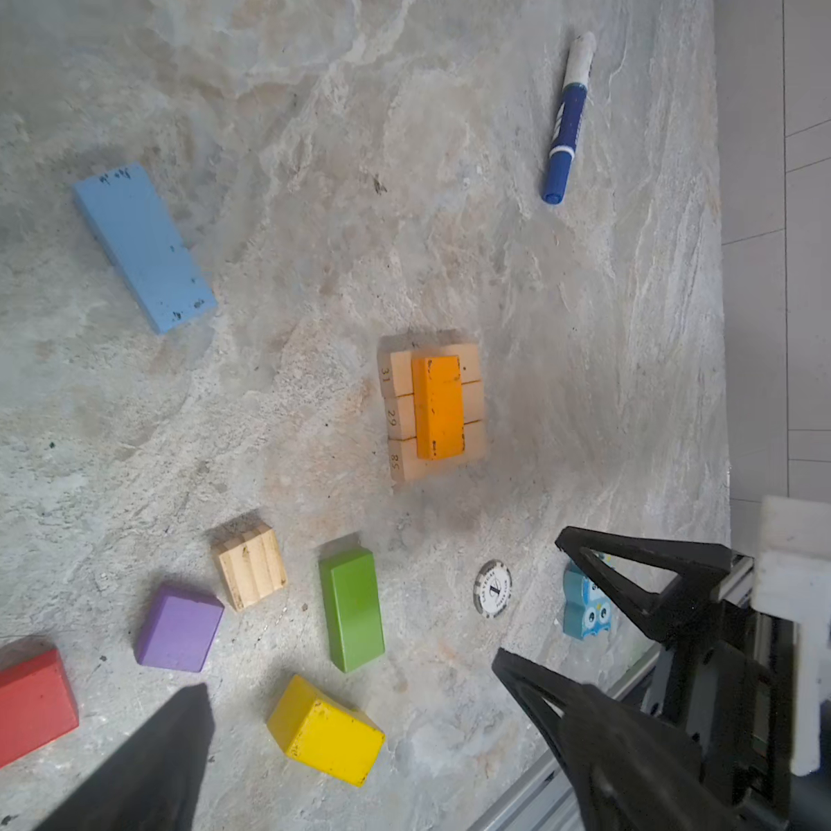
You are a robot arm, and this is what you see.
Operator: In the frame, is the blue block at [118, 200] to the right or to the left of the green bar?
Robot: left
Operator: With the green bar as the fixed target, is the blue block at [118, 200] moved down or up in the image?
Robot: down
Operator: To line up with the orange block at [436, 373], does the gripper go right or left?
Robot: right
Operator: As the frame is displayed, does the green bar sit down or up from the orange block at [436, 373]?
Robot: down
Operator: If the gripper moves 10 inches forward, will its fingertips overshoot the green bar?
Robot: yes
